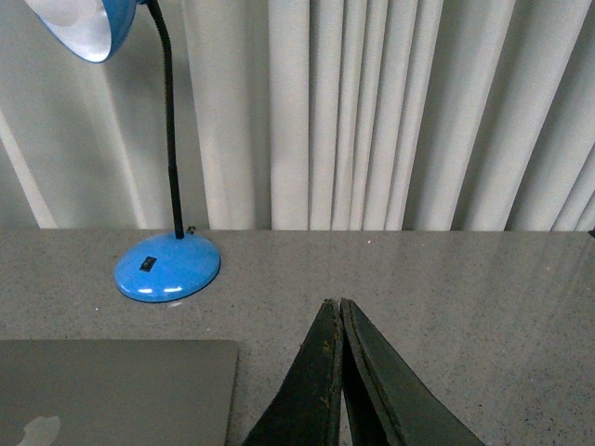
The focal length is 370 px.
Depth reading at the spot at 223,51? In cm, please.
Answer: 45.6 centimetres
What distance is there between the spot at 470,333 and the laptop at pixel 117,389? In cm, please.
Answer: 37.7 centimetres
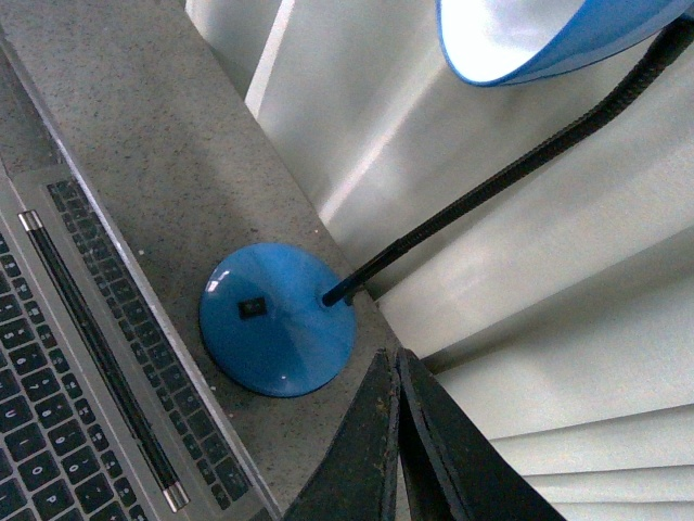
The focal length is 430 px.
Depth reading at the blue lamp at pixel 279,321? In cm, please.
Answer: 35.7 centimetres
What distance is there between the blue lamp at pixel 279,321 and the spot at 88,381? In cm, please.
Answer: 14.0 centimetres
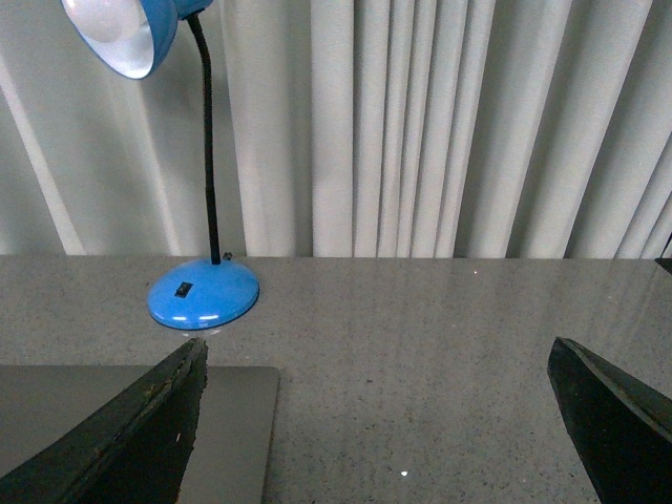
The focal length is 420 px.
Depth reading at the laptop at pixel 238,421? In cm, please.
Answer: 37.3 centimetres
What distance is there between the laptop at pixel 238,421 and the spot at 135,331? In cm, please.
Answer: 19.7 centimetres
